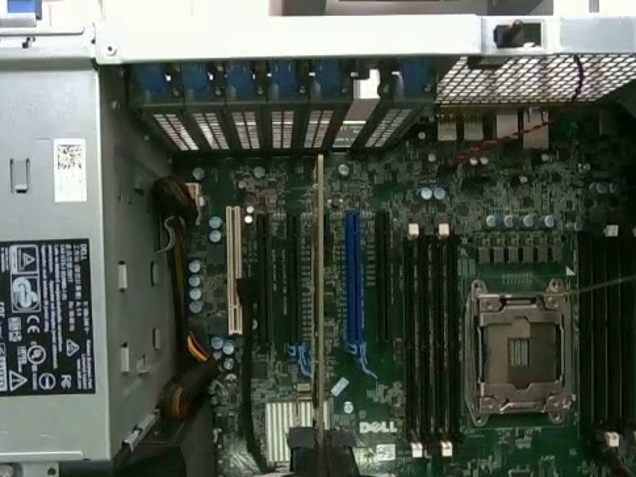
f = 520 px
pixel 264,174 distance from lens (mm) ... 362
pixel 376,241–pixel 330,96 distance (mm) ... 132
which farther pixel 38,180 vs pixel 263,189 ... pixel 263,189
